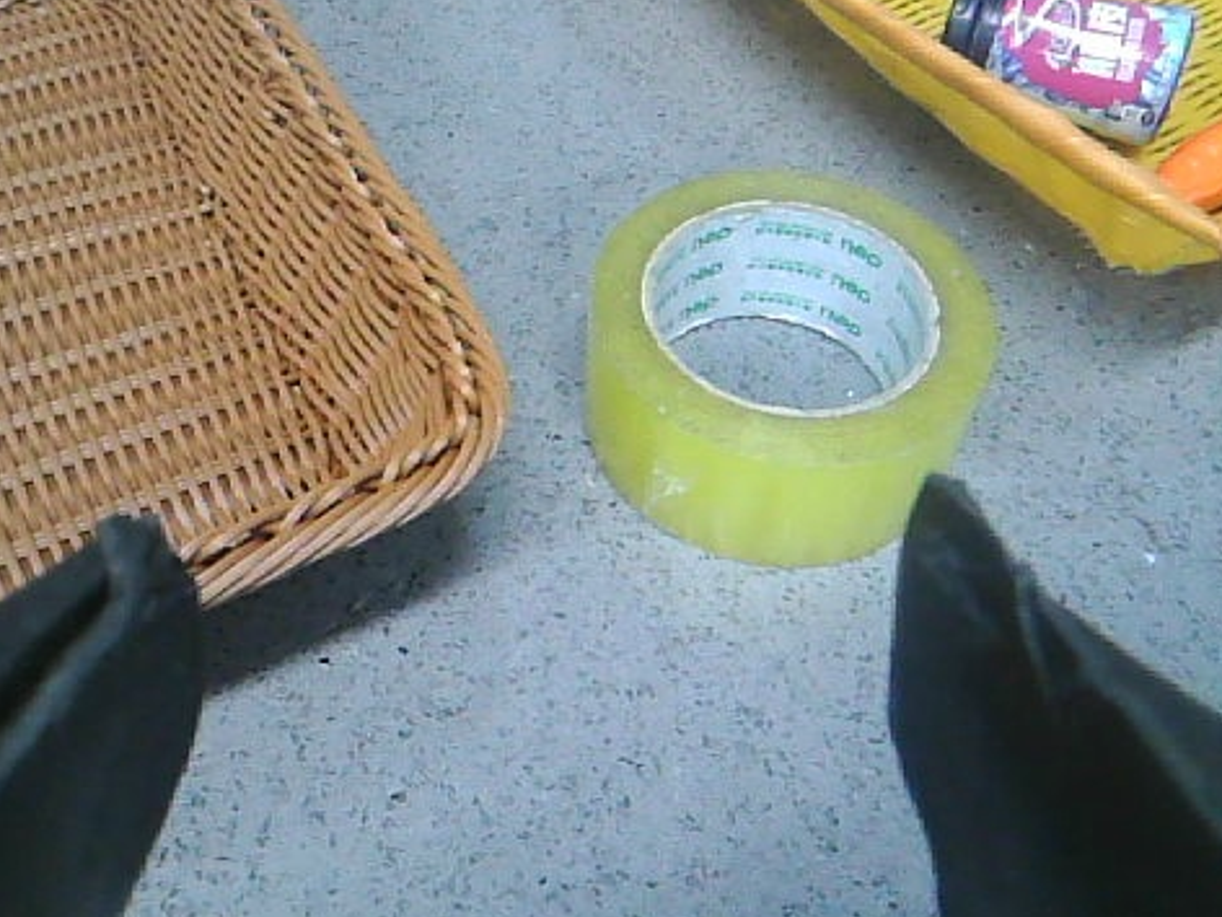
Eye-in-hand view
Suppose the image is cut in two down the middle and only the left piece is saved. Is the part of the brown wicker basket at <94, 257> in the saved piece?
yes
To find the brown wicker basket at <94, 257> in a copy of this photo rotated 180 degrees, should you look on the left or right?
right
